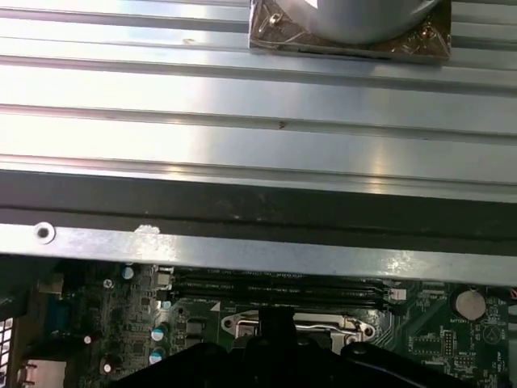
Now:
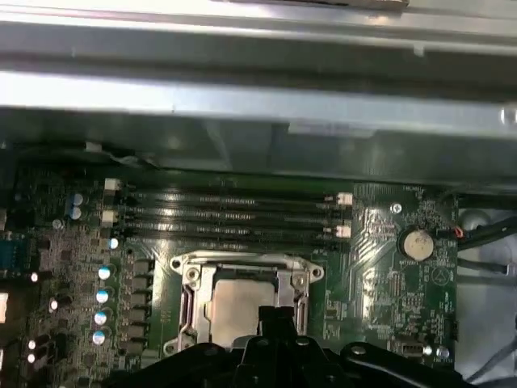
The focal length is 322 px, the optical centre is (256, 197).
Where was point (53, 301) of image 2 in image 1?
[105, 365]
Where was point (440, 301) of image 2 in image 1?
[493, 360]
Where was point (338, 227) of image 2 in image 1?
[392, 290]
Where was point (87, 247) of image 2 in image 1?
[138, 306]
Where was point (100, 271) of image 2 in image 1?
[153, 333]
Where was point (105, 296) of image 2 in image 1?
[158, 358]
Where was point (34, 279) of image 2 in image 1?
[86, 342]
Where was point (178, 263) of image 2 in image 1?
[229, 323]
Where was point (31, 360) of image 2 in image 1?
out of view
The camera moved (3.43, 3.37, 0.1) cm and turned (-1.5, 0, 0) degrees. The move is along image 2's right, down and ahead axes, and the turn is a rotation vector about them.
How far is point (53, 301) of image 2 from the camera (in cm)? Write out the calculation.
Match in image 1: (105, 365)
Lens distortion: small
Corrected for the turn = (105, 365) rotated by (1.5, 0, 0) degrees = (107, 354)
Shift in x = 107 - 53 = 54 px
Pixels from centre = 107 - 256 = -149 px
Depth = (focal length × move right - pixels from centre × move ahead) / shift = (322 × 3.43 - (-149) × 0.1) / 54 = (1104.46 - (-14.9)) / 54 = 1119.36 / 54 = 20.7 cm
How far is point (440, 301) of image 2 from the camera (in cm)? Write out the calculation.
Match in image 1: (493, 360)
Lens distortion: small
Corrected for the turn = (493, 360) rotated by (1.5, 0, 0) degrees = (490, 350)
Shift in x = 490 - 440 = 50 px
Pixels from centre = 490 - 256 = 234 px
Depth = (focal length × move right - pixels from centre × move ahead) / shift = (322 × 3.43 - 234 × 0.1) / 50 = (1104.46 - 23.4) / 50 = 1081.06 / 50 = 21.6 cm
